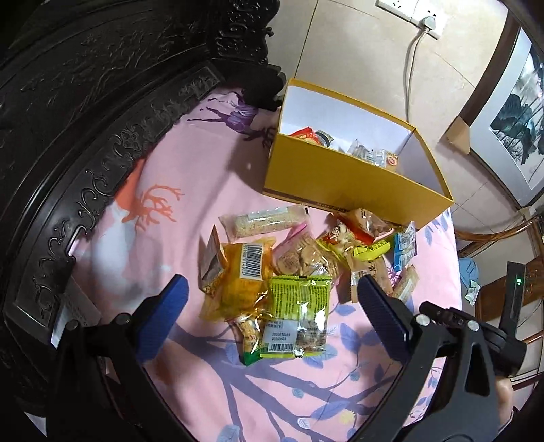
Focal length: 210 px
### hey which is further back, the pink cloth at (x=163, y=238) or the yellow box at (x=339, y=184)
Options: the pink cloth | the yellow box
the yellow box

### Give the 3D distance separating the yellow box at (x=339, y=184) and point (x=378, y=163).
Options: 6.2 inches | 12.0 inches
6.2 inches

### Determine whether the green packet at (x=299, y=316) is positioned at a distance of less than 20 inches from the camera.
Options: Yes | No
Yes

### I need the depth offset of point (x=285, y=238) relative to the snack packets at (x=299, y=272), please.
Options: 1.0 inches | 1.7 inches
1.7 inches

